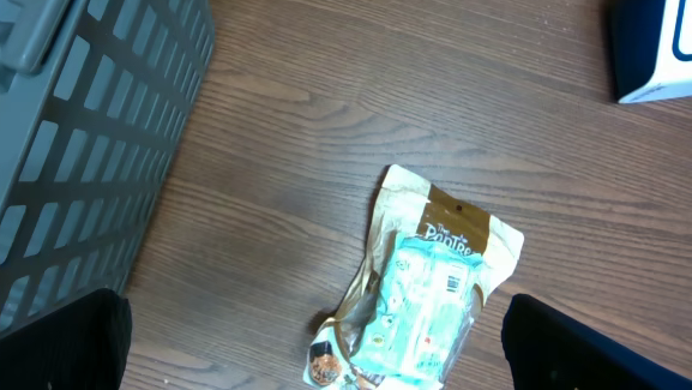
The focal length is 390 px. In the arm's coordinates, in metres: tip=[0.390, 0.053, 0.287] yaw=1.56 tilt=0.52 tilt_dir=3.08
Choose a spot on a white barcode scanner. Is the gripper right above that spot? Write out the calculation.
White barcode scanner: pixel (650, 13)
Going straight down, the gripper lands at: (299, 228)
Offset right in the picture ≈ 0.308 m
Offset up in the picture ≈ 0.194 m
Picture right, in the arm's axes = (cos(yaw), sin(yaw)) = (cos(1.56), sin(1.56)) = (0.011, 1.000)
Picture up, in the arm's axes = (-sin(yaw), cos(yaw)) = (-1.000, 0.011)
Move = offset right × picture right + offset up × picture up = 0.308 × (0.011, 1.000) + 0.194 × (-1.000, 0.011) = (-0.191, 0.310) m
Target = tip + move = (0.390, 0.053) + (-0.191, 0.310) = (0.199, 0.363) m
Distance to move = √((-0.191)² + 0.310²) = 0.364 m
Lined up (within 0.02 m)? 0.364 ≥ 0.02, so no
